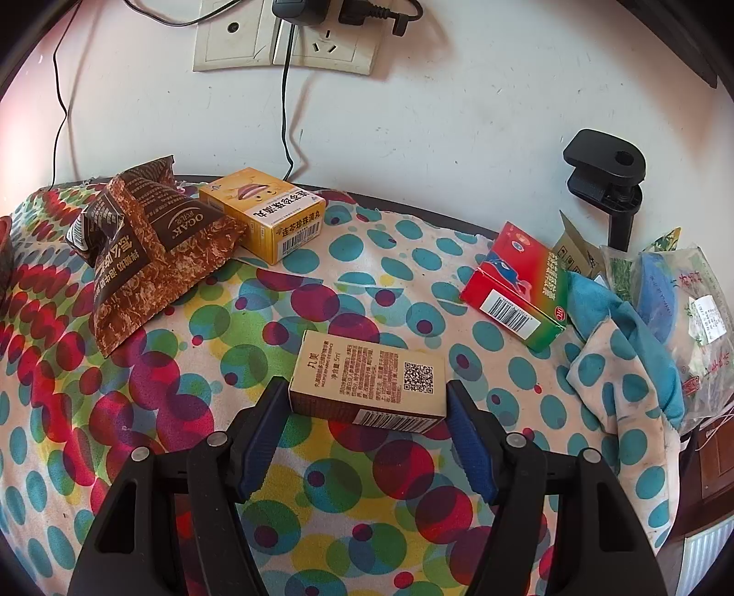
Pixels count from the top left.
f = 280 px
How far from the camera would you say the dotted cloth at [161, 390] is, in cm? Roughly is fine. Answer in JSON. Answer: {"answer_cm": 12}
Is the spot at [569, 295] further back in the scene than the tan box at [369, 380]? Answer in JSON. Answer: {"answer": true}
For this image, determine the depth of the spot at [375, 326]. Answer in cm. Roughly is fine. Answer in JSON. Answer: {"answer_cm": 17}
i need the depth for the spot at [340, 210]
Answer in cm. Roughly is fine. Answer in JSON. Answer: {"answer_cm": 24}
